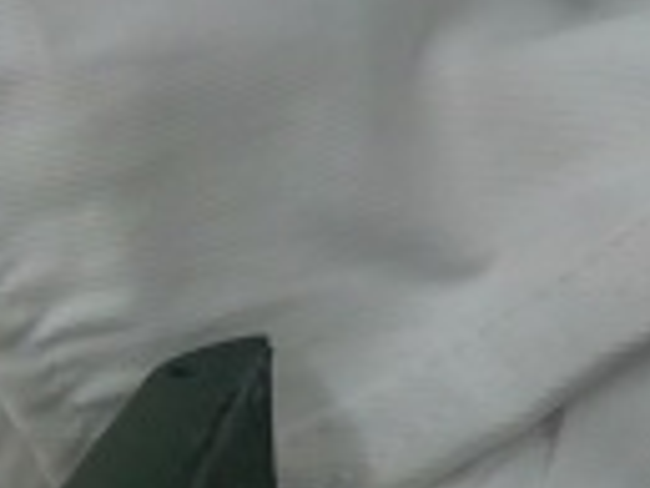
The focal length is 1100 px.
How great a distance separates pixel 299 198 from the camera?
0.101m

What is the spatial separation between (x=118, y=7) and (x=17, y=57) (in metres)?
0.018

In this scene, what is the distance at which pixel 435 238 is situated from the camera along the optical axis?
10.2 centimetres

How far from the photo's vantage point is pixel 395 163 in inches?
4.16

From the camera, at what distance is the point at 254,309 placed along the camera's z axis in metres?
0.101

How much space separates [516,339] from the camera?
9.6 cm

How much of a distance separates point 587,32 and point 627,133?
0.020 meters

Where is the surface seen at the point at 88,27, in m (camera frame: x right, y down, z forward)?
(-0.020, -0.018, 0.098)

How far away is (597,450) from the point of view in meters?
0.093

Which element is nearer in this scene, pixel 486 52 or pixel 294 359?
pixel 294 359

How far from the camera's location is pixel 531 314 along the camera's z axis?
0.318ft

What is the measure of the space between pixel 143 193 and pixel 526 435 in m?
0.040

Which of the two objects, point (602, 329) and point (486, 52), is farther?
point (486, 52)

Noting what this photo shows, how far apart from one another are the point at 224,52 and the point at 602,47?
0.127 feet

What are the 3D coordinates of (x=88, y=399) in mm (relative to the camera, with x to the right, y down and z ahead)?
(-20, 14, 98)

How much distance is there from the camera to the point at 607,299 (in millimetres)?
95

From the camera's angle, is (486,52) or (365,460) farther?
(486,52)

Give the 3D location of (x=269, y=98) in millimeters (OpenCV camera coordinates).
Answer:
(-5, -15, 115)

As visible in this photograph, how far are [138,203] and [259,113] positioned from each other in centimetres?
2.2

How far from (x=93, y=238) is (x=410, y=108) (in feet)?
0.129

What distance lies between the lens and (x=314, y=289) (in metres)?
0.102
